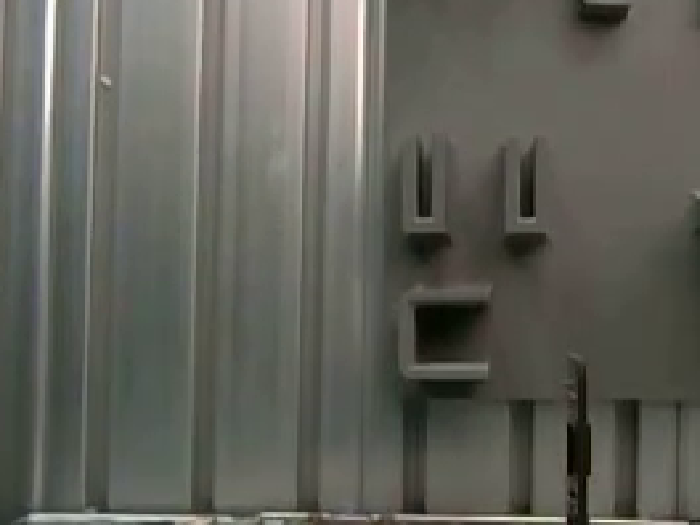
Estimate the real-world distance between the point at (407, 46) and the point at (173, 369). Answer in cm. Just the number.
14.8
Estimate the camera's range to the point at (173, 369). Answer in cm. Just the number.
40.4
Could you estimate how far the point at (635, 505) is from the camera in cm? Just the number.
37.9
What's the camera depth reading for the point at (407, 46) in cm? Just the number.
39.5
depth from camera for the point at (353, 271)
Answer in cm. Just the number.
39.6
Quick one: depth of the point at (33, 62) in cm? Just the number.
41.8
